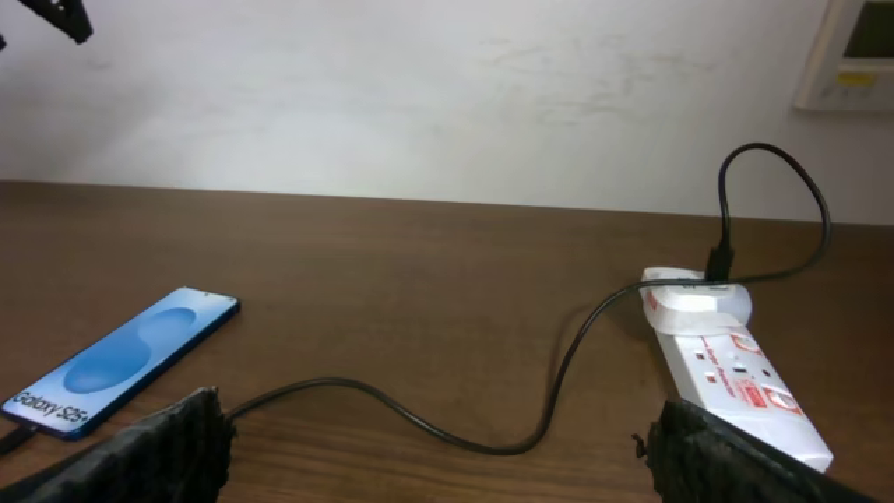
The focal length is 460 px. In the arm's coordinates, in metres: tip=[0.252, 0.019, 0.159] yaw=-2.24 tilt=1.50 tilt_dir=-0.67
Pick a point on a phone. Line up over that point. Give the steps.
Phone: pixel (63, 405)
Spot straight below the gripper: below the image
Offset right in the image ≈ -0.258 m
Offset up in the image ≈ 0.147 m
Image right, in the arm's axes = (cos(yaw), sin(yaw)) = (cos(-2.24), sin(-2.24)) = (-0.620, -0.784)
Image up, in the arm's axes = (-sin(yaw), cos(yaw)) = (0.784, -0.620)
Move = offset right × image right + offset up × image up = -0.258 × (-0.620, -0.784) + 0.147 × (0.784, -0.620) = (0.275, 0.111) m
Goal = tip + move = (0.252, 0.019) + (0.275, 0.111) = (0.527, 0.130) m
Length of the move = √(0.275² + 0.111²) = 0.297 m
Lined up before moving (within 0.02 m)? 0.297 ≥ 0.02, so no
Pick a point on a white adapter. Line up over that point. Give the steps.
White adapter: pixel (728, 379)
Spot straight below the gripper: below the image
Offset right in the image ≈ 0.189 m
Offset up in the image ≈ 0.158 m
Image right, in the arm's axes = (cos(yaw), sin(yaw)) = (cos(-2.24), sin(-2.24)) = (-0.620, -0.784)
Image up, in the arm's axes = (-sin(yaw), cos(yaw)) = (0.784, -0.620)
Move = offset right × image right + offset up × image up = 0.189 × (-0.620, -0.784) + 0.158 × (0.784, -0.620) = (0.007, -0.246) m
Goal = tip + move = (0.252, 0.019) + (0.007, -0.246) = (0.259, -0.227) m
Length of the move = √(0.007² + (-0.246)²) = 0.246 m
Lined up before moving (within 0.02 m)? 0.246 ≥ 0.02, so no
